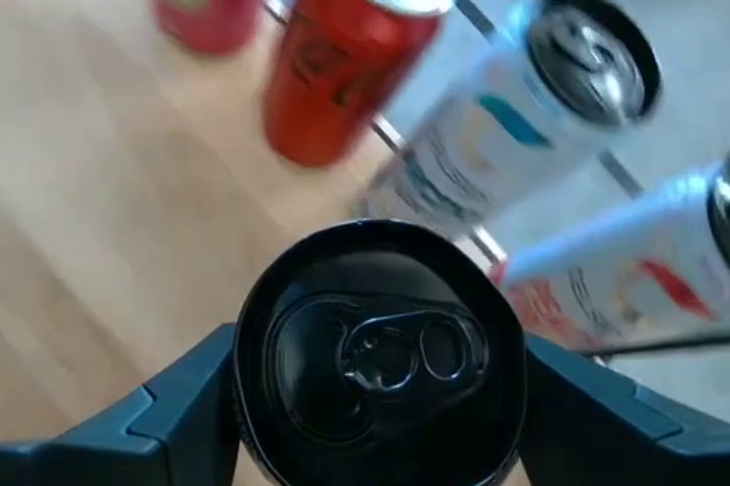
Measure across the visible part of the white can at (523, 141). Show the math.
True size ≈ 5.1 cm
Opposite edges: (455, 85), (562, 174)
Size in pixels = sqrt((562 - 455)^2 + (174 - 85)^2) = 139 px
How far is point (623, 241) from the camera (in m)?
0.18
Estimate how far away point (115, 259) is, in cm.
24.7
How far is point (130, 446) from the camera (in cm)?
5.7
